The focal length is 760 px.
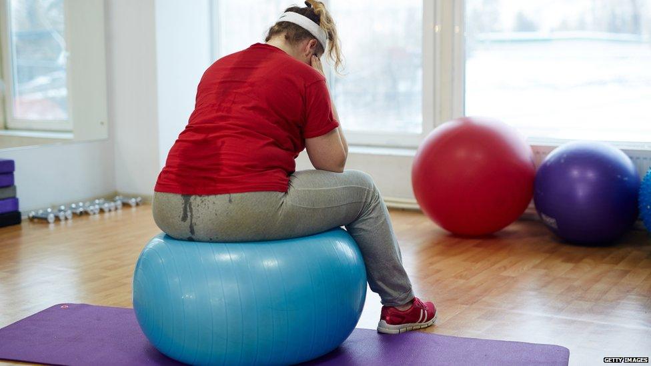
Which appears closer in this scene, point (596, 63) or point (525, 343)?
point (525, 343)

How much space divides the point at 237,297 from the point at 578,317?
1281 millimetres

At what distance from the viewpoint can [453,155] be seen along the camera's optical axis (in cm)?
378

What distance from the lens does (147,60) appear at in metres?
5.07

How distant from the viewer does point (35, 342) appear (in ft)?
7.86

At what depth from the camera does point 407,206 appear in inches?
188

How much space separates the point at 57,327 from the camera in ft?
8.38

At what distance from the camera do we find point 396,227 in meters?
4.32

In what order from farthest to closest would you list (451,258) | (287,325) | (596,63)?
(596,63)
(451,258)
(287,325)

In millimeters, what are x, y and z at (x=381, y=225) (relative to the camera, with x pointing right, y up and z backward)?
(173, -131, -2348)

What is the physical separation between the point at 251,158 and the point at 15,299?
1.39 meters

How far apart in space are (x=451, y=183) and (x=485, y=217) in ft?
0.81

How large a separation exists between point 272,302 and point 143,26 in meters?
3.49

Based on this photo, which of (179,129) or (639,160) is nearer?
(639,160)

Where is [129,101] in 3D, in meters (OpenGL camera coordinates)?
(-1.34, 0.55, -5.19)

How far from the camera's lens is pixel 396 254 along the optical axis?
239cm

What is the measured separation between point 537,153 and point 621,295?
1.50 m

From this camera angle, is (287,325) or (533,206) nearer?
(287,325)

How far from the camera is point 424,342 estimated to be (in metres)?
2.38

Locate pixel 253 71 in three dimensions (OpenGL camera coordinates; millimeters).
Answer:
(-205, 320, -2184)

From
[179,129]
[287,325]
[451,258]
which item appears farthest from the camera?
[179,129]

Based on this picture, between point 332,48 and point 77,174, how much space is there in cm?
315

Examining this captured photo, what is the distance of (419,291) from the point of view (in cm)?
302
